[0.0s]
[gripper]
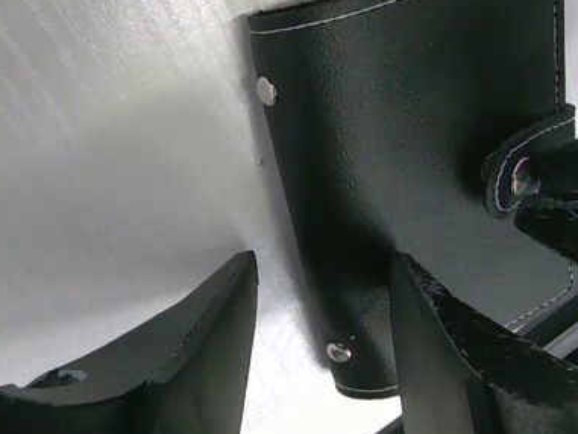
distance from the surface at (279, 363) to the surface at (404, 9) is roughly 97 mm
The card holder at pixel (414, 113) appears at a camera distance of 134 mm.
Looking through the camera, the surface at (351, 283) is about 149 mm away.
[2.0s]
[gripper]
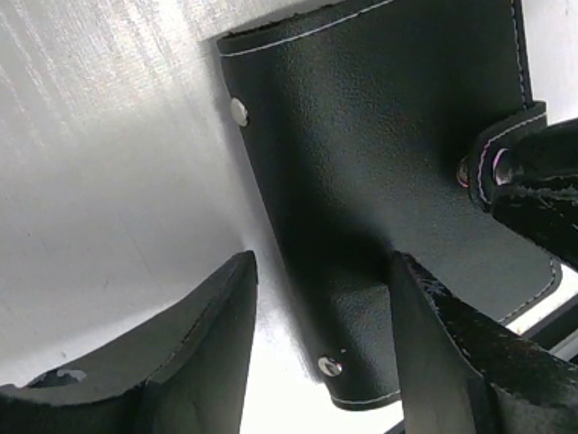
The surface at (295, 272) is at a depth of 149 mm.
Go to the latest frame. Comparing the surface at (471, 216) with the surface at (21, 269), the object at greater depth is the surface at (471, 216).
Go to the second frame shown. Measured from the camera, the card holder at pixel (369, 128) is 131 mm away.
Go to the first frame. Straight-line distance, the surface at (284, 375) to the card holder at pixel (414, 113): 81 mm.
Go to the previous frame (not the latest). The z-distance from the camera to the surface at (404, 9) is 124 mm.
